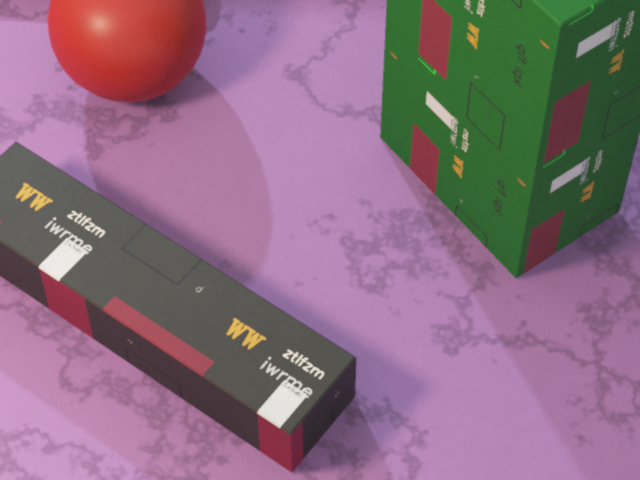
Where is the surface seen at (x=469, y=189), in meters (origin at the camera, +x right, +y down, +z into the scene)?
(0.068, -0.023, 0.748)

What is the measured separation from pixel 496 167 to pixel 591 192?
53 mm

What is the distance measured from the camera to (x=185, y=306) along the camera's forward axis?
2.316 ft

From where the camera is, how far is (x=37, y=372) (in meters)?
0.729

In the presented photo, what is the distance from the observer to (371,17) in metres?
0.847

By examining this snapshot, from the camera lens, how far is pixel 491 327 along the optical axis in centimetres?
74.2

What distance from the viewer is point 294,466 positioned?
2.291 feet

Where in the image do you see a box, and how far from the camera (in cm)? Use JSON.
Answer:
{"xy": [169, 311], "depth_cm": 70.5}

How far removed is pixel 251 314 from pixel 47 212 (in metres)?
0.106

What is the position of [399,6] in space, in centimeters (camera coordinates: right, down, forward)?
(3.4, -10.1, 71.5)

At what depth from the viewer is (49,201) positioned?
2.419 ft

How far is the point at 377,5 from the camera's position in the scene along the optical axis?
2.794ft

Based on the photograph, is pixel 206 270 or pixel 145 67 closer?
pixel 206 270

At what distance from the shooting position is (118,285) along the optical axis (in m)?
0.712

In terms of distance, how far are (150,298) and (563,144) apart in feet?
0.611

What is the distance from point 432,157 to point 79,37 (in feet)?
0.566

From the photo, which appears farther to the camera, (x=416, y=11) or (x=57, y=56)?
(x=57, y=56)

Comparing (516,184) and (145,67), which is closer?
(516,184)
